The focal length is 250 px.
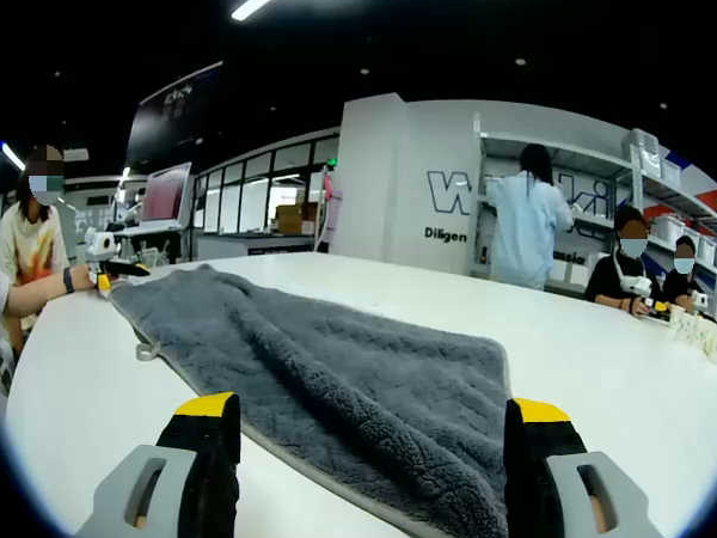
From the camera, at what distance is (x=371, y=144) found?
8.628 ft

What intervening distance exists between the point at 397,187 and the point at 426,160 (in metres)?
0.439

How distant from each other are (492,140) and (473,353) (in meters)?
2.104

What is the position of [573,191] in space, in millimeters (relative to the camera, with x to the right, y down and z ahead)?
(2072, -807, 1749)

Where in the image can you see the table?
(639,370)

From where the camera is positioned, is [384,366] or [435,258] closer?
[384,366]

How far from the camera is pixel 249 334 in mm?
237

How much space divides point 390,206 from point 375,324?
2468 mm

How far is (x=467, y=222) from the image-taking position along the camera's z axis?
2387 millimetres

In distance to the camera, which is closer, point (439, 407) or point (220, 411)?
point (220, 411)

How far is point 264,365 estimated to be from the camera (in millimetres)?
198

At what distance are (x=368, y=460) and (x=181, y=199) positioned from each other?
3.232ft

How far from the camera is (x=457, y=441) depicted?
12.7 centimetres

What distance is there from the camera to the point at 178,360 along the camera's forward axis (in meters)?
0.188

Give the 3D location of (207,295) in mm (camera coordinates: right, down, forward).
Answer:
(-246, 40, 360)

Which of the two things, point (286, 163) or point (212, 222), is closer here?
point (286, 163)

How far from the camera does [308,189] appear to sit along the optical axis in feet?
12.894

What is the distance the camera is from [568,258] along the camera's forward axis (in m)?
1.853
